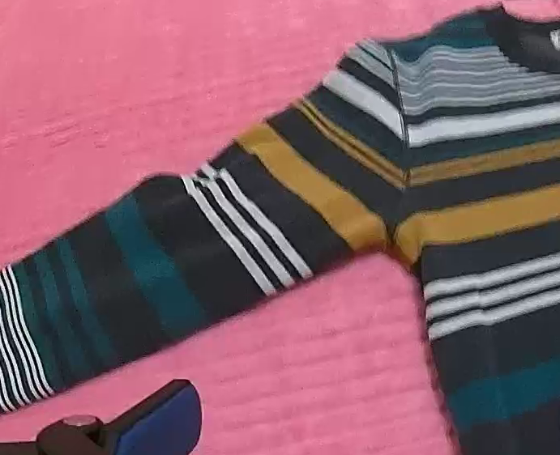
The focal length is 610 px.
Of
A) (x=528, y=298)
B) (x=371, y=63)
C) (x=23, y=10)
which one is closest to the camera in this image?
(x=528, y=298)

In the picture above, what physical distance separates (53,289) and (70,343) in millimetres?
53

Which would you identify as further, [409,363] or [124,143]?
[124,143]

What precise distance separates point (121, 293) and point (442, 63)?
0.345 metres

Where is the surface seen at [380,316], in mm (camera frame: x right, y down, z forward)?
(73, 65, 434)

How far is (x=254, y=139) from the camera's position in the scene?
0.528 metres

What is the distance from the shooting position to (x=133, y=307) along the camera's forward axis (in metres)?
0.459

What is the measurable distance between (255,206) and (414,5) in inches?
12.01

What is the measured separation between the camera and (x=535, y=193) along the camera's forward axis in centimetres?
44.7

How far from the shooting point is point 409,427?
15.15 inches

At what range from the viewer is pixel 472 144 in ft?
1.578

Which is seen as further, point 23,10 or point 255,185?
point 23,10

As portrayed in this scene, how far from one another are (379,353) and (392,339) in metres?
0.014

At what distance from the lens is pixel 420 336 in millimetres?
419

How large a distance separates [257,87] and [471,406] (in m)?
0.360

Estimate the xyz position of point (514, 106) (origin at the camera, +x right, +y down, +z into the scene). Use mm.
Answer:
(202, -109, 495)

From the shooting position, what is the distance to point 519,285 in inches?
16.12

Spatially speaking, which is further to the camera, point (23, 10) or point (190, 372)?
point (23, 10)

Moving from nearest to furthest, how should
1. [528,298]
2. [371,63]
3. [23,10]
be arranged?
1. [528,298]
2. [371,63]
3. [23,10]

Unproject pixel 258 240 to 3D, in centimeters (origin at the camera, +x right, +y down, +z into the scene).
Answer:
(-1.7, 1.0, 46.3)

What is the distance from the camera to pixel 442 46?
1.768ft

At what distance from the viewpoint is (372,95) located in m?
0.521

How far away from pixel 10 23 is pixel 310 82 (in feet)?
1.516
